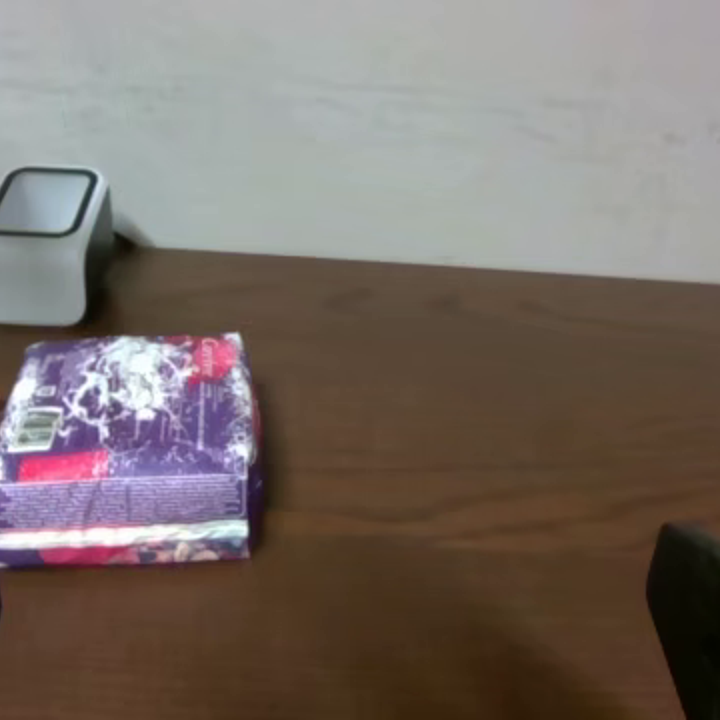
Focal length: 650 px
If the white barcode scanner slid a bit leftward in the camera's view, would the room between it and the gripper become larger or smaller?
larger
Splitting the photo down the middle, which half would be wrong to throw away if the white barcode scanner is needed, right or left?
left
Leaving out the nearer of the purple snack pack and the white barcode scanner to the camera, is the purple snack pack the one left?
no
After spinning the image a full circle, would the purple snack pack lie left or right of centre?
left
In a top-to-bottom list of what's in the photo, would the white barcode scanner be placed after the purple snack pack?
no
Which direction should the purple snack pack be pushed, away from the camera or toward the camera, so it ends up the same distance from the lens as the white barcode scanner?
away from the camera
